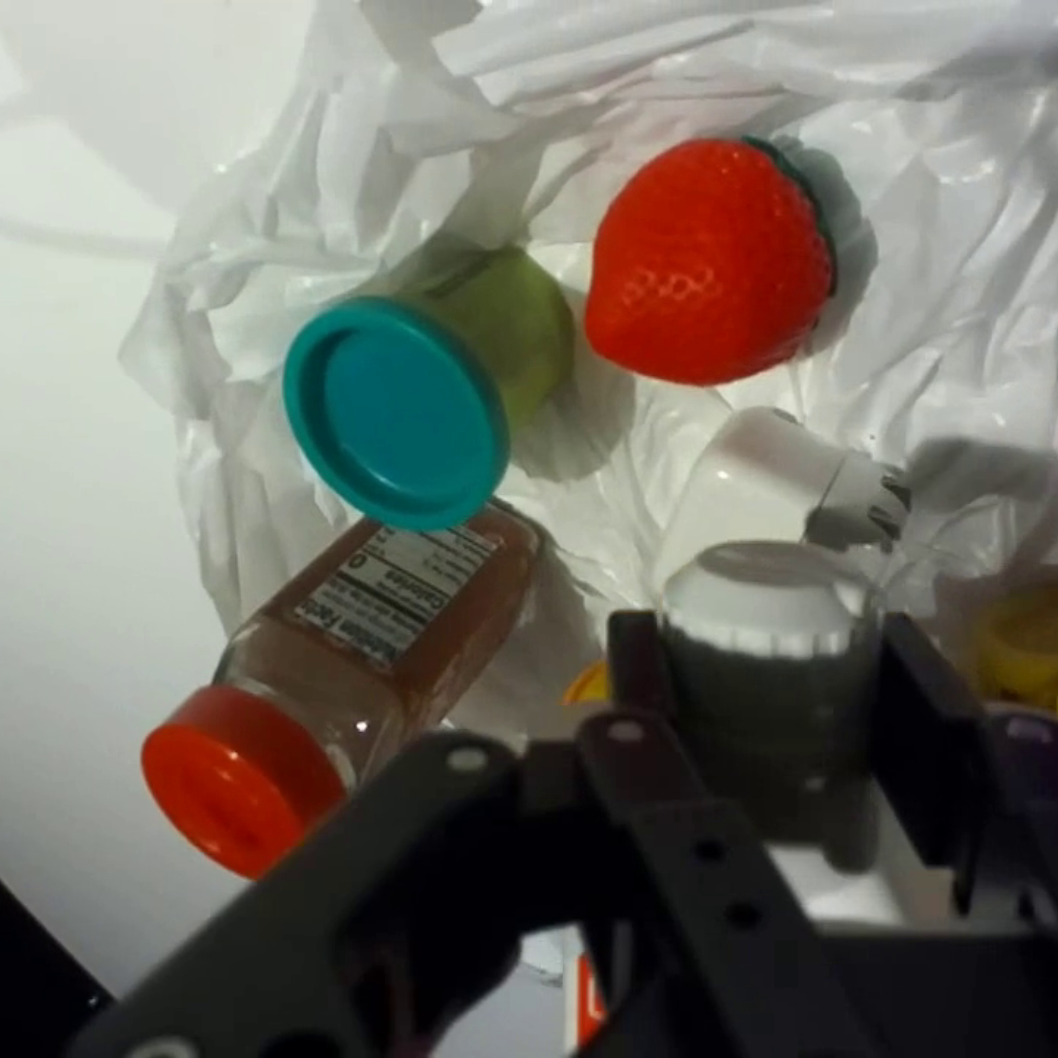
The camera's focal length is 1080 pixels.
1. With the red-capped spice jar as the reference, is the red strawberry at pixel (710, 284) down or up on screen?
Up
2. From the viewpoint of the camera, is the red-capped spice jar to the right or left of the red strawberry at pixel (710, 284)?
Left
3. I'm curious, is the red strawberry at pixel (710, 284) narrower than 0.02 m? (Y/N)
N
